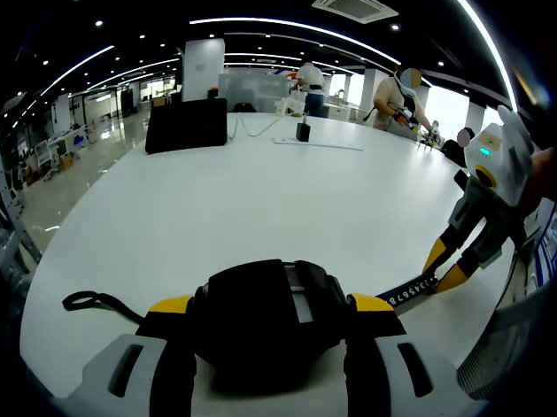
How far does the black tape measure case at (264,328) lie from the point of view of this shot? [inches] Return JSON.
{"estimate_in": 2.4}
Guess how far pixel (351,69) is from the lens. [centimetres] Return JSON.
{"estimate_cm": 479.1}
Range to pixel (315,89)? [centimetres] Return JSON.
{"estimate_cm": 247.1}
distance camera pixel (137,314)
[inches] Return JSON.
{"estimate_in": 4.3}
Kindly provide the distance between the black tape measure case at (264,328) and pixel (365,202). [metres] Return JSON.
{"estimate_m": 0.291}
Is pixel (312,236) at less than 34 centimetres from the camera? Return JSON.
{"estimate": true}
